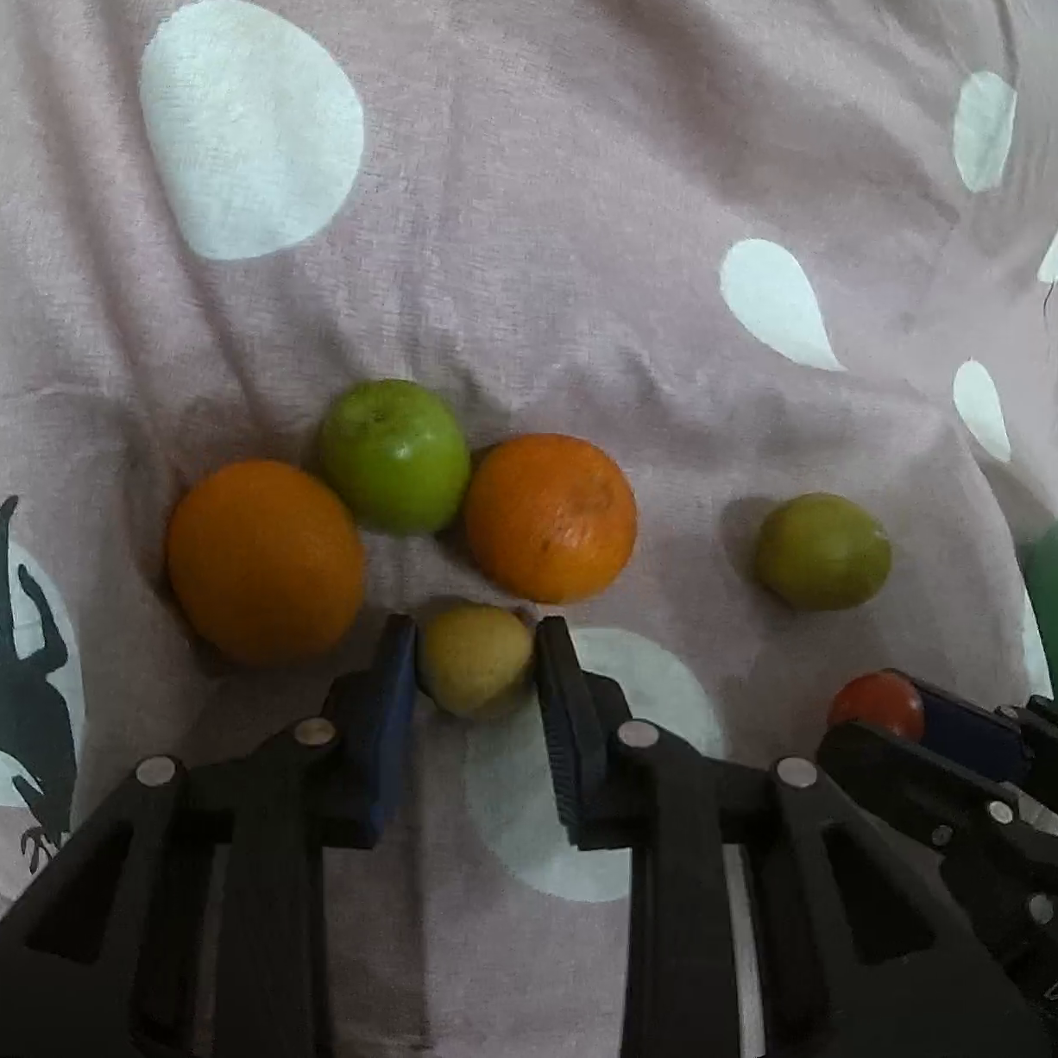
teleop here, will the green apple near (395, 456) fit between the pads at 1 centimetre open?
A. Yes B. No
B.
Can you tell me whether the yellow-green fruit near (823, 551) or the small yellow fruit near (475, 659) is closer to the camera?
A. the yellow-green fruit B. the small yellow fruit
B.
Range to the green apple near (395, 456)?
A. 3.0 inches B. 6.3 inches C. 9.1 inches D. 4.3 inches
D.
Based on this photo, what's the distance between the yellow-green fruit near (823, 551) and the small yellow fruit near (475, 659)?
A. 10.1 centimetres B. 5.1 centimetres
A.
